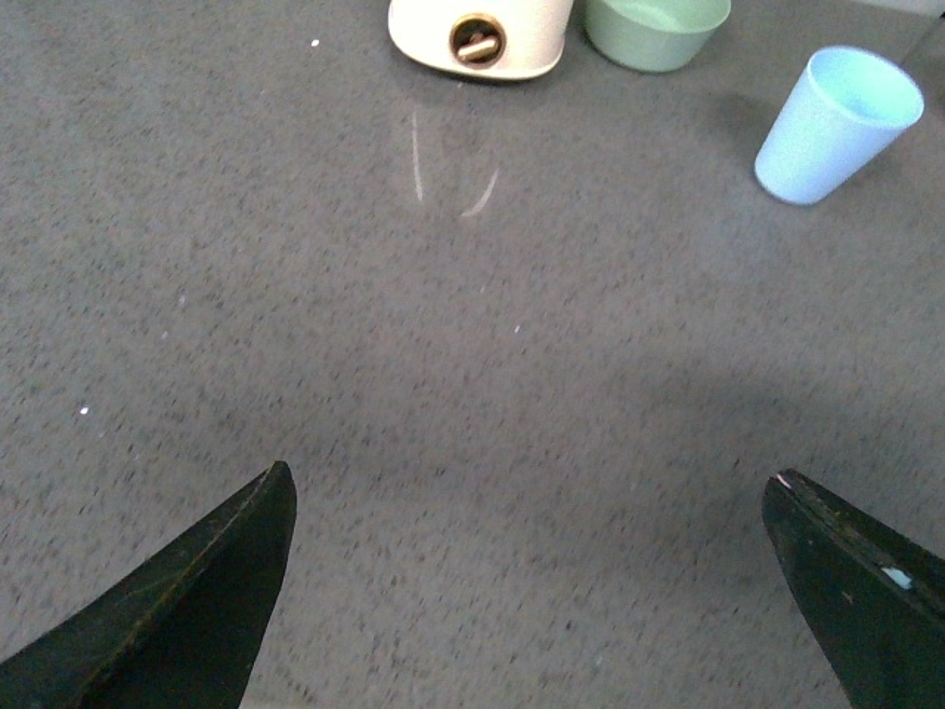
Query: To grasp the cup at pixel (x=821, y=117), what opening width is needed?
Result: 7.0cm
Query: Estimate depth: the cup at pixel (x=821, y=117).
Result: 36.9cm
